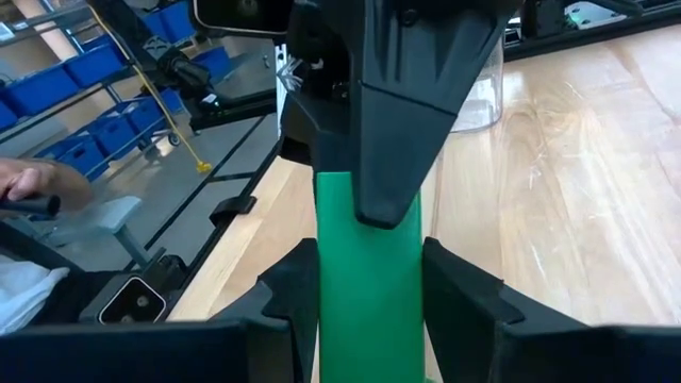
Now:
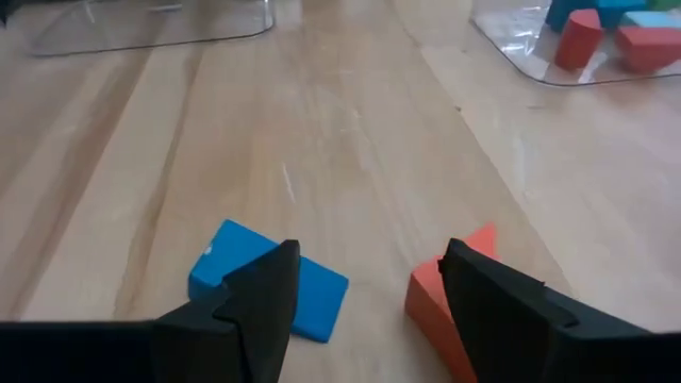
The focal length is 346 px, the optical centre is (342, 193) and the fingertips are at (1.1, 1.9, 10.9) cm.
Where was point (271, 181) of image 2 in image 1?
[523, 261]
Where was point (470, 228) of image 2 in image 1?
out of view
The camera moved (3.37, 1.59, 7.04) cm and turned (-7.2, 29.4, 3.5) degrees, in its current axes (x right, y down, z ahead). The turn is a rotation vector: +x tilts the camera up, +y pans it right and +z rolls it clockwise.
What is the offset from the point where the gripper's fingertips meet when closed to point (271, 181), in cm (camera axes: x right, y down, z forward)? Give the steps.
Same point in image 1: (523, 261)
Lens distortion: small
Without the rotation = (523, 261) rotated by (7.2, -29.4, -3.5) degrees = (332, 206)
Disparity in x = 332 - 271 = 61 px
Pixels from centre = 332 - 342 = -10 px
Depth = (focal length * move right - pixels from centre * move ahead) / disparity = (346 * 3.37 - (-10) * 7.04) / 61 = (1166.02 - (-70.4)) / 61 = 1236.42 / 61 = 20.3 cm
Right of the camera = (x - centre x) * depth / focal length = (271 - 342) * 20.3 / 346 = -4.2 cm
Down from the camera = (y - centre y) * depth / focal length = (181 - 193) * 20.3 / 346 = -0.7 cm
Offset = (right, down, depth) - fingertips = (-4.2, -0.7, 20.3) - (1.1, 1.9, 10.9) = (-5.3, -2.6, 9.4) cm
Would closing now pinch that exact spot? no
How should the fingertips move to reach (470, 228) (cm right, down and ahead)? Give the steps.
Same point in image 1: out of view, so can't triangulate
Estimated depth: about 16.9 cm
Right of the camera = (x - centre x) * depth / focal length = (470 - 342) * 16.9 / 346 = 6.3 cm
Down from the camera = (y - centre y) * depth / focal length = (228 - 193) * 16.9 / 346 = 1.7 cm
Offset = (right, down, depth) - fingertips = (6.3, 1.7, 16.9) - (1.1, 1.9, 10.9) = (5.2, -0.2, 6.0) cm
Would closing now pinch that exact spot? no
